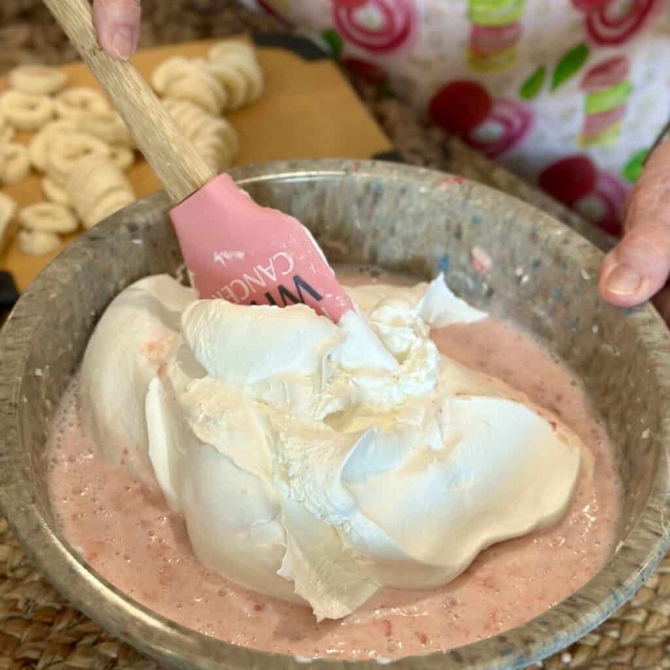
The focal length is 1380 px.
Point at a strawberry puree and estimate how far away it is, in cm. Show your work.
Location: (388, 617)
Opposite edges: (86, 561), (617, 517)
Size in pixels = sqrt((617 - 86)^2 + (561 - 517)^2) = 533 px
Real size ≈ 19.7 cm
Distance from the camera = focal length * real size / size in pixels = 1380 * 19.7 / 533 = 51.0 cm
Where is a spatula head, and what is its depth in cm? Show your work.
Location: (253, 252)
Opposite edges: (174, 207), (352, 308)
Size in pixels = sqrt((352 - 174)^2 + (308 - 207)^2) = 205 px
Real size ≈ 8.0 cm
Distance from the camera = focal length * real size / size in pixels = 1380 * 8.0 / 205 = 53.9 cm
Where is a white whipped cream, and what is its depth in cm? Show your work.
Location: (322, 437)
Opposite edges: (84, 377), (566, 501)
Size in pixels = sqrt((566 - 84)^2 + (501 - 377)^2) = 498 px
Real size ≈ 18.2 cm
Distance from the camera = focal length * real size / size in pixels = 1380 * 18.2 / 498 = 50.4 cm
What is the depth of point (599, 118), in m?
0.785
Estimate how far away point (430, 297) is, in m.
0.586
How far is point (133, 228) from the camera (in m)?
0.580
